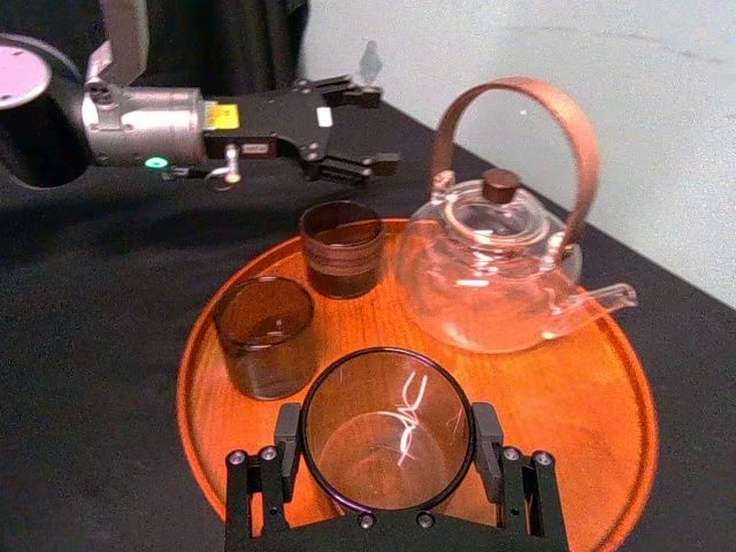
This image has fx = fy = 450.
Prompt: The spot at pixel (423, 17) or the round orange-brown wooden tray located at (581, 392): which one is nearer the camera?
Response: round orange-brown wooden tray located at (581, 392)

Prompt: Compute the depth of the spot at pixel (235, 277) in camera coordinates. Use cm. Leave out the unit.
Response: 39.4

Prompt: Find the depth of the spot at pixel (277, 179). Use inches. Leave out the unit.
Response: 21.9

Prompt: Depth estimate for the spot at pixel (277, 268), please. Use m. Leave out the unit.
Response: 0.425

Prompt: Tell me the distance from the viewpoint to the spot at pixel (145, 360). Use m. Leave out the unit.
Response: 0.342

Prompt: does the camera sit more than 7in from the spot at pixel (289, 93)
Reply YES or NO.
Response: YES

